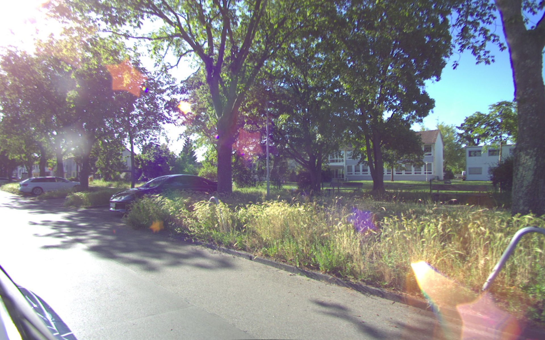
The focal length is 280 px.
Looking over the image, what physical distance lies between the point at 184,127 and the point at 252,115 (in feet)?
31.1

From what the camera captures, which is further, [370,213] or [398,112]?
[398,112]

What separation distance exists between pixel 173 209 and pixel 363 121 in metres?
10.2

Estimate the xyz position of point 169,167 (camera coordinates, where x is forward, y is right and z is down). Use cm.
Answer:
(3047, -1063, -14)

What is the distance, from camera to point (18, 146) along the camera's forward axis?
38.0 m

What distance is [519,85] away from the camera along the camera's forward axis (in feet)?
16.3

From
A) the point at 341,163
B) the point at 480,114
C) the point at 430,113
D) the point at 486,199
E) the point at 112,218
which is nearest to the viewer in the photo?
the point at 112,218

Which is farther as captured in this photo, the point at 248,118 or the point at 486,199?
the point at 248,118

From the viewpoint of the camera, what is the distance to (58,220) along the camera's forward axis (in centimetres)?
996

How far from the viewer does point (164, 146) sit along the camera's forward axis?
1336 inches

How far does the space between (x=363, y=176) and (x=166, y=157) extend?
4541 cm

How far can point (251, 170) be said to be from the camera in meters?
22.5

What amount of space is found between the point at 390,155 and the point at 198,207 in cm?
1403

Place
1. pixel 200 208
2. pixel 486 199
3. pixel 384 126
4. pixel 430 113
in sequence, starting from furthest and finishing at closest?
pixel 430 113 > pixel 384 126 > pixel 486 199 > pixel 200 208

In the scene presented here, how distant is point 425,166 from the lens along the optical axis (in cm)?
5654

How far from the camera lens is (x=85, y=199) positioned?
14218 millimetres

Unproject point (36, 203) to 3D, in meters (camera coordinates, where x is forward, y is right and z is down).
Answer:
(16.71, -13.69, 1.97)

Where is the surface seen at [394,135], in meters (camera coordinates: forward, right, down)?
(13.82, 6.16, -1.60)

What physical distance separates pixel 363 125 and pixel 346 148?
744cm

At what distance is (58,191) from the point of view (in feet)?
66.7

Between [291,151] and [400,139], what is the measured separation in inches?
311

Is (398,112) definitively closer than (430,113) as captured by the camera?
No

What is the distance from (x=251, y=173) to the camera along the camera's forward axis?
22.4 m
